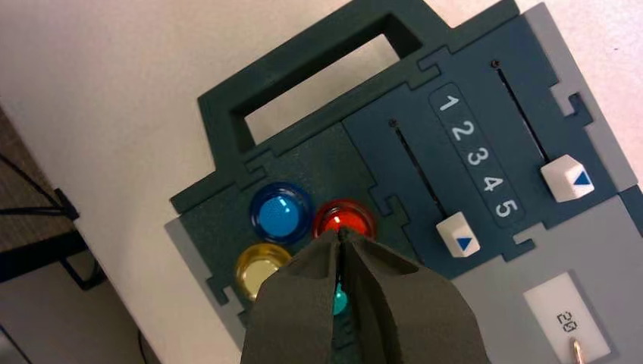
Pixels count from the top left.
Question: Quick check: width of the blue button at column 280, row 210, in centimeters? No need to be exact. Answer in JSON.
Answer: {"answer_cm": 2}

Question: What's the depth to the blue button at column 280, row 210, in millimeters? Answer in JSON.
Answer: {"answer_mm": 158}

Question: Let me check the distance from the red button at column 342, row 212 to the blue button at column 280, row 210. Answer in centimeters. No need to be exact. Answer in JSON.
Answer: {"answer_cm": 3}

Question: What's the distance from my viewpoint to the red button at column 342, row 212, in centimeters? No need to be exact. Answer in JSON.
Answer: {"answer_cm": 16}

